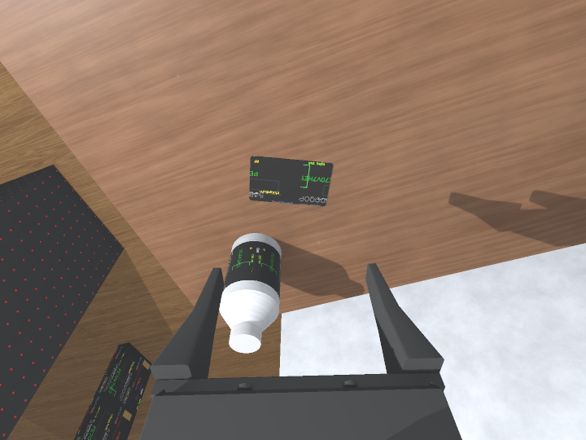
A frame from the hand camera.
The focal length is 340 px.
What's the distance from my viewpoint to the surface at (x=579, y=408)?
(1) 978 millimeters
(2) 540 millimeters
(2) 540 millimeters
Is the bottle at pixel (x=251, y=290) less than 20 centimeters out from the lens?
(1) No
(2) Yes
(1) No
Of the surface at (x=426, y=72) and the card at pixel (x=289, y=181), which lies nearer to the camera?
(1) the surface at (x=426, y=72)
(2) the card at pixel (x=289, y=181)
(1) the surface at (x=426, y=72)
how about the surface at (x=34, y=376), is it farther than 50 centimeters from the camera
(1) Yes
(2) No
(1) Yes
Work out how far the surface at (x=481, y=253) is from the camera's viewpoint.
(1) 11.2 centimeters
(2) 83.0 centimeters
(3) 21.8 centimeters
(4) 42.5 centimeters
(4) 42.5 centimeters
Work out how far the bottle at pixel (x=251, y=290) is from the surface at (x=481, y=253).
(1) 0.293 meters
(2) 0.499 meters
(1) 0.293 meters
